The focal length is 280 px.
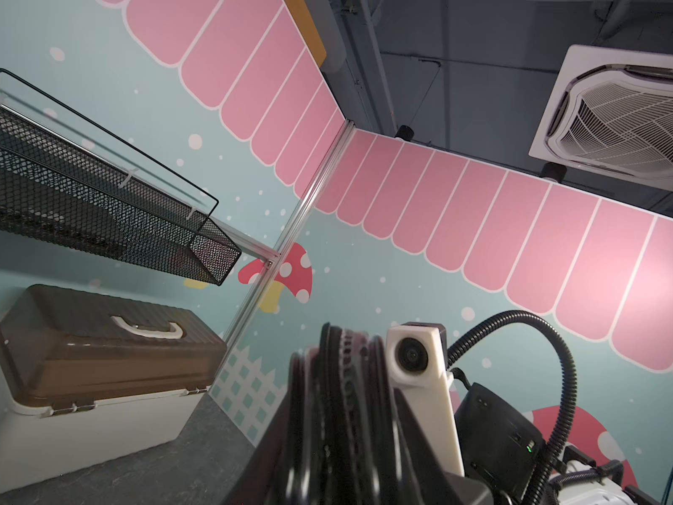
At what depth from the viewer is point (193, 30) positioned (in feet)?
1.76

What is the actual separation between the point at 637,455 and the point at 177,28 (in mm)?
1131

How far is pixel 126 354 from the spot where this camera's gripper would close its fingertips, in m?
0.51

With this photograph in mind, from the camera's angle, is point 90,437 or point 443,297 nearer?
point 90,437

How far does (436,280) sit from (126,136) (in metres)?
0.74

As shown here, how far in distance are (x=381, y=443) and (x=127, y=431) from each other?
0.64 m

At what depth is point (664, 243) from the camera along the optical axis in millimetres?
592

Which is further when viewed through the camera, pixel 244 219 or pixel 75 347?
pixel 244 219

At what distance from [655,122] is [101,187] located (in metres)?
2.58

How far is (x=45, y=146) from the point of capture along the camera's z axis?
16.03 inches

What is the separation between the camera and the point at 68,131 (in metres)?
0.45

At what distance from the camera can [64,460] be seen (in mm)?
440

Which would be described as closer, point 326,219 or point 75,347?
point 75,347

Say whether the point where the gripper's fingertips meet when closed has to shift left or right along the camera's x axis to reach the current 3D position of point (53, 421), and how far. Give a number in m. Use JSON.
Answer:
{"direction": "left", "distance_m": 0.386}

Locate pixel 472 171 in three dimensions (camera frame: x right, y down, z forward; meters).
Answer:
(0.391, -0.218, 0.794)

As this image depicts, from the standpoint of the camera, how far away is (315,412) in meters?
0.07

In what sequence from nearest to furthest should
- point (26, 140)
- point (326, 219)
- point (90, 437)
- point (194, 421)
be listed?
point (26, 140) → point (90, 437) → point (194, 421) → point (326, 219)

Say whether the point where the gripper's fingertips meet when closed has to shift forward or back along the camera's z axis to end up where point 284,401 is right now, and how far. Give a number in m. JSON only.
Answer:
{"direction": "back", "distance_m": 0.026}

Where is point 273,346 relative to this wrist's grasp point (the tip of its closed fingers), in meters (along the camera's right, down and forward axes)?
(-0.193, 0.222, 0.781)

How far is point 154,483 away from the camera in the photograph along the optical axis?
20.71 inches

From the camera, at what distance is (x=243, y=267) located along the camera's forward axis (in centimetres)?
86.7

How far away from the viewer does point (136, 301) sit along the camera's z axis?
598 millimetres

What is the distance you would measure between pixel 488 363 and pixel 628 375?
0.25 m

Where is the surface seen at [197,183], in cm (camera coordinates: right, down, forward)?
(-32.0, -15.1, 65.7)

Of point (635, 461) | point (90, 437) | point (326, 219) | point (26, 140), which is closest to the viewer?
point (26, 140)

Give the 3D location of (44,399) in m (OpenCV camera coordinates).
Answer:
(-0.384, 0.181, 0.384)

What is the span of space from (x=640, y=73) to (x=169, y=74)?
2.24m
